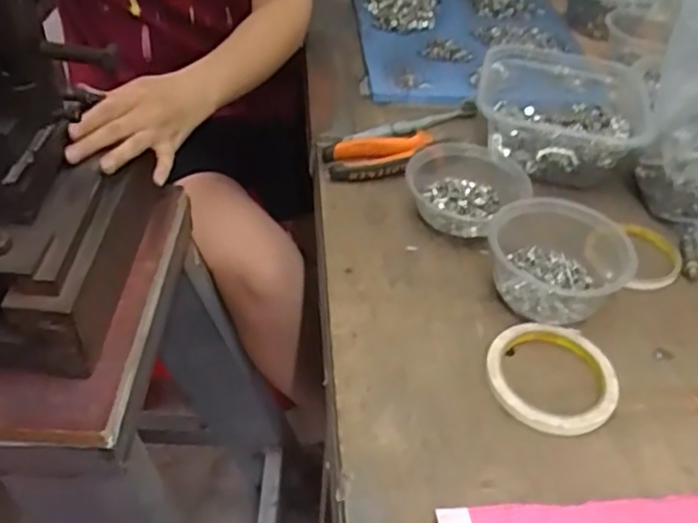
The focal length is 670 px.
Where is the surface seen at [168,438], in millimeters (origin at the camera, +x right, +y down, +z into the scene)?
(-291, 285, 1088)

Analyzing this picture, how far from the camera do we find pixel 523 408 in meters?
0.481

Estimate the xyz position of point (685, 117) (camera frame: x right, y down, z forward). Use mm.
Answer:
(316, -135, 617)

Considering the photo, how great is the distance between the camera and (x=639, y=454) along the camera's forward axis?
0.463 m

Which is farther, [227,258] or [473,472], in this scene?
[227,258]

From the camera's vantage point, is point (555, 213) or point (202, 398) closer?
point (555, 213)

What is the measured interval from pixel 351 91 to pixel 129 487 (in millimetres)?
495

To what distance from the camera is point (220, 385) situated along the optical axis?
926mm

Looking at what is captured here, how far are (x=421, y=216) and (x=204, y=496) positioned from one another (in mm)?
790

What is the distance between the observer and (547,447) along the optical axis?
0.461m

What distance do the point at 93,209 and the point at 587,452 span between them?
1.368ft

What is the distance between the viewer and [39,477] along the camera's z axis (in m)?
0.533

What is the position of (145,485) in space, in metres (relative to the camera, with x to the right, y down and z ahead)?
(-0.174, 0.192, 0.578)

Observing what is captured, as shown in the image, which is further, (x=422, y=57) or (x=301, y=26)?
(x=422, y=57)

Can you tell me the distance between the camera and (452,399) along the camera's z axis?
485 mm

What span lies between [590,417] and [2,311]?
425 millimetres

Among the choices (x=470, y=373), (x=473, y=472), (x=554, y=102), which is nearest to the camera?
(x=473, y=472)

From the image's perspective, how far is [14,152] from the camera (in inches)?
18.73

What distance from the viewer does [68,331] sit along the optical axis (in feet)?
1.612

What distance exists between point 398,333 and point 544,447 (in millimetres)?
139

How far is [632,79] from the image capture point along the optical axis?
80.7 centimetres

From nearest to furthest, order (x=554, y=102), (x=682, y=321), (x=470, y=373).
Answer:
(x=470, y=373) < (x=682, y=321) < (x=554, y=102)

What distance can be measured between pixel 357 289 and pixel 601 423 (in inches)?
8.45
